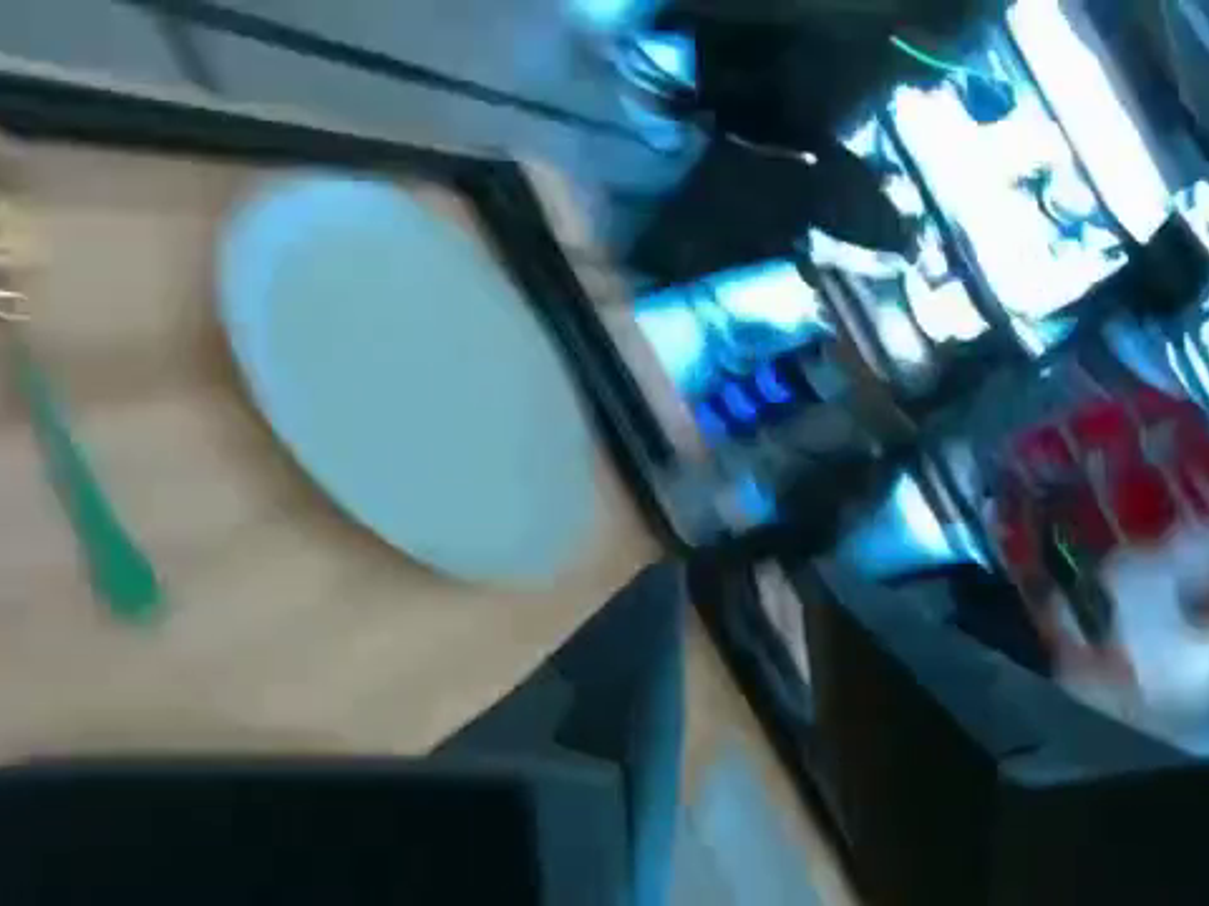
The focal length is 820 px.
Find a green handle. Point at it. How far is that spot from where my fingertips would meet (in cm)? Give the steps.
Where the fingertips would meet: at (757, 602), depth: about 11.0 cm
Green handle: at (117, 564), depth: about 30.2 cm
Forward = object depth - fingertip depth = 30.2 - 11.0 = 19.2 cm
Right of the fingertips: about -22.1 cm
Down from the fingertips: about 2.0 cm
Straight-line distance = sqrt(forward^2 + right^2 + down^2) = sqrt(19.2^2 + (-22.1)^2 + 2.0^2) = 29.3 cm
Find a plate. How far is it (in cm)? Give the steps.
Location: (391, 343)
Edge pixels: (267, 189), (557, 575)
Apparent size = sqrt((557 - 267)^2 + (575 - 189)^2) = 483 px
Real size: about 27.5 cm
Distance from the camera = focal length * real size / apparent size = 820 * 27.5 / 483 = 46.7 cm
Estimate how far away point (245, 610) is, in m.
0.335
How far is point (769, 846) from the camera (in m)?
0.562
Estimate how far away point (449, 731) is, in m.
0.390
